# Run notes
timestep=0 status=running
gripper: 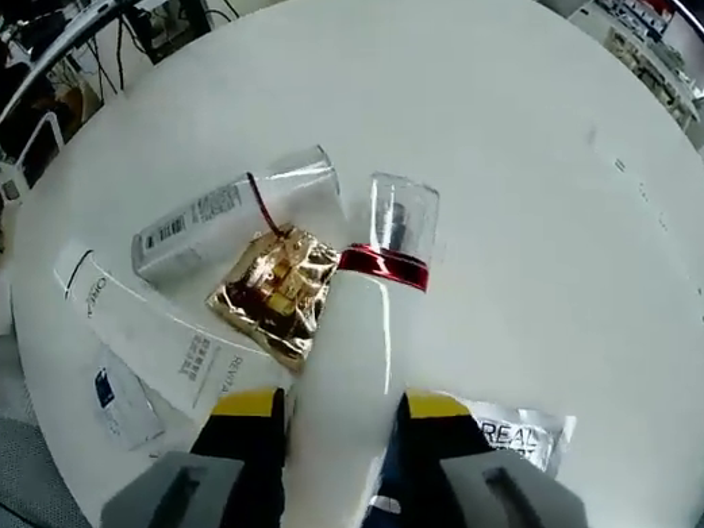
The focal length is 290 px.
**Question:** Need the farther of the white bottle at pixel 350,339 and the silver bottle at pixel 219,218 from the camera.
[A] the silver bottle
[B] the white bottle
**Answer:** A

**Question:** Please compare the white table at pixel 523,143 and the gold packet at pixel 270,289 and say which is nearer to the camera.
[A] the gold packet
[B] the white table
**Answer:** A

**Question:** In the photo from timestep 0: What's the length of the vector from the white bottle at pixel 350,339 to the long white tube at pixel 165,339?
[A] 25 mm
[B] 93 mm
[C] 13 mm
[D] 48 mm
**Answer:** B

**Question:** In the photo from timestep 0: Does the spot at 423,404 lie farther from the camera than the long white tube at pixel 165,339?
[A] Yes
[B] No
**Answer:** B

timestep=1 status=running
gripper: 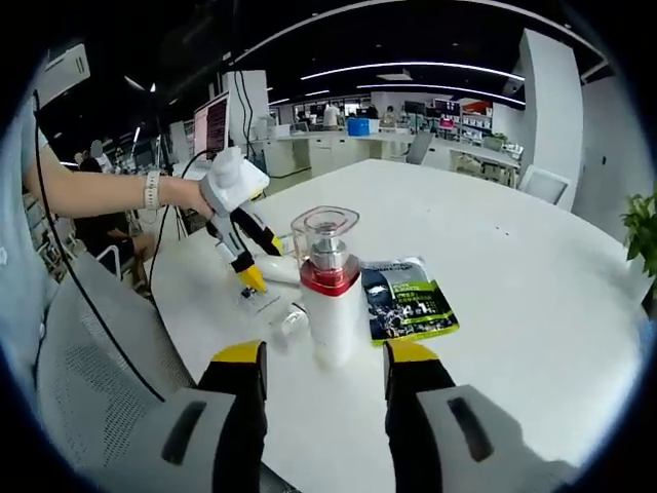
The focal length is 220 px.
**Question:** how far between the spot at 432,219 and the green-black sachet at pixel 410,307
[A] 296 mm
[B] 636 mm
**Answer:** A

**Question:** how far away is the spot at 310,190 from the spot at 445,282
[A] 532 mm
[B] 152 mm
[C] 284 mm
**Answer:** A

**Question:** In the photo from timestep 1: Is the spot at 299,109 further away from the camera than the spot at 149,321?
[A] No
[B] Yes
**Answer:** B

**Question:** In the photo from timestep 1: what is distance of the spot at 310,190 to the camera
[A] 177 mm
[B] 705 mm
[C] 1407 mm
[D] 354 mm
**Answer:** B

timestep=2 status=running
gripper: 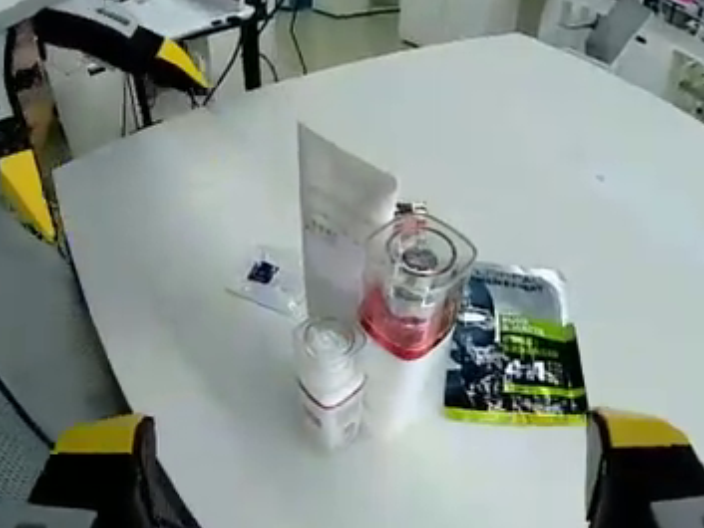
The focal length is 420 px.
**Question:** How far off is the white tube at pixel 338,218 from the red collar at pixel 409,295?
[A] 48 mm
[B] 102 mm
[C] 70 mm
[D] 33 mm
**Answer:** A

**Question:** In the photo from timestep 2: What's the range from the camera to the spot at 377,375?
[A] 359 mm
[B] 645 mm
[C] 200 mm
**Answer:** C

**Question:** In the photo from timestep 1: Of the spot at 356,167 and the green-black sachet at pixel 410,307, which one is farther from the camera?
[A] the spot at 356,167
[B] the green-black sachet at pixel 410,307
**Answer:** A

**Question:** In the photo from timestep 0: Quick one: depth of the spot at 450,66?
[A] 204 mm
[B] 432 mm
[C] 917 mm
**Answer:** A

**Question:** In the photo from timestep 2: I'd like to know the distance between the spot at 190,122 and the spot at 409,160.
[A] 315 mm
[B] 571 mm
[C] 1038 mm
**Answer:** A

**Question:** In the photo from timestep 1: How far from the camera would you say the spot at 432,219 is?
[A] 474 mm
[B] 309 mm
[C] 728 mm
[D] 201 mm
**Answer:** A

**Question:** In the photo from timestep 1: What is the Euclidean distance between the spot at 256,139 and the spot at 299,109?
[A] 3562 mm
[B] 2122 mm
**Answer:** B

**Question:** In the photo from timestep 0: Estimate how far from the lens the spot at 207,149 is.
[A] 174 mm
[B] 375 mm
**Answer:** A

